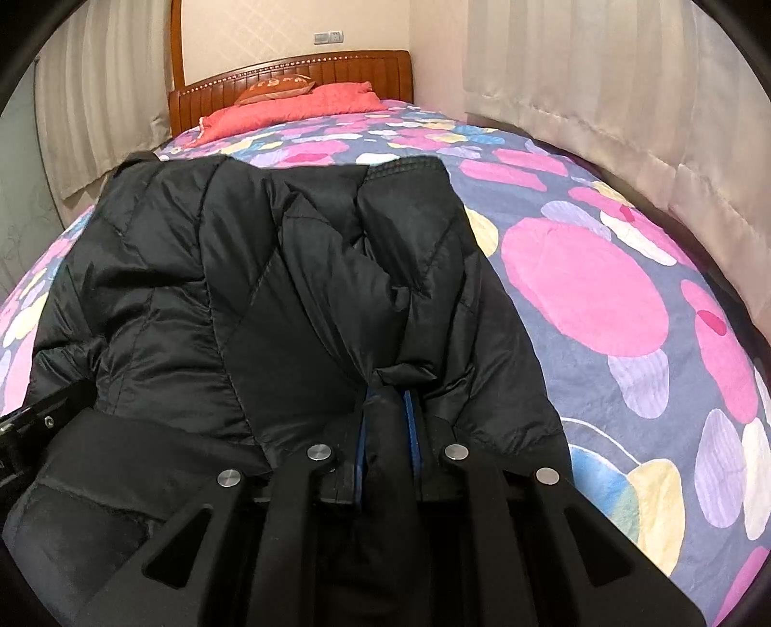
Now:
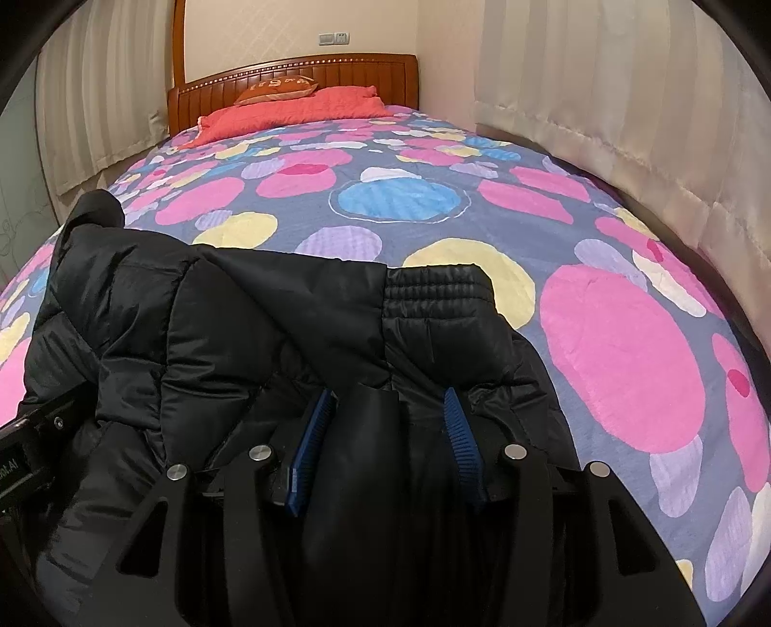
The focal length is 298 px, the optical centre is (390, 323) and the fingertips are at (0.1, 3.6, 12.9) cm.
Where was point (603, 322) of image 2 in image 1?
[559, 258]
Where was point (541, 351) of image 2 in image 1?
[499, 273]
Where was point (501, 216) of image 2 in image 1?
[476, 186]
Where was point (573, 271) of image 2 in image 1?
[535, 222]
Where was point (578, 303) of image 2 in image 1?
[536, 244]
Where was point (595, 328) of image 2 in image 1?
[551, 262]
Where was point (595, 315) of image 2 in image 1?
[552, 253]
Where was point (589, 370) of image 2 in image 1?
[544, 289]
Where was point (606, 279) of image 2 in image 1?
[567, 229]
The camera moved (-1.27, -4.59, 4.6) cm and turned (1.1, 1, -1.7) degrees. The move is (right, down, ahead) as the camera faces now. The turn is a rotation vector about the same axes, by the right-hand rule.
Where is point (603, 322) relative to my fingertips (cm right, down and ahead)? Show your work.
Same point in image 1: (559, 258)
Lens distortion: too large to triangulate
Depth ~ 17.5 cm
Right of the camera ~ 15.4 cm
Down from the camera ~ -0.1 cm
Offset = (right, down, depth) - fingertips = (15.4, -0.1, 17.5) - (0.1, 3.6, 12.9) = (15.3, -3.7, 4.6) cm
Between the fingers? no
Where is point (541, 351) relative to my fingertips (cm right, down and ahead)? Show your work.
Same point in image 1: (499, 273)
Lens distortion: too large to triangulate
Depth ~ 15.9 cm
Right of the camera ~ 8.9 cm
Down from the camera ~ 1.7 cm
Offset = (right, down, depth) - fingertips = (8.9, 1.7, 15.9) - (0.1, 3.6, 12.9) = (8.8, -1.9, 3.0) cm
Between the fingers? no
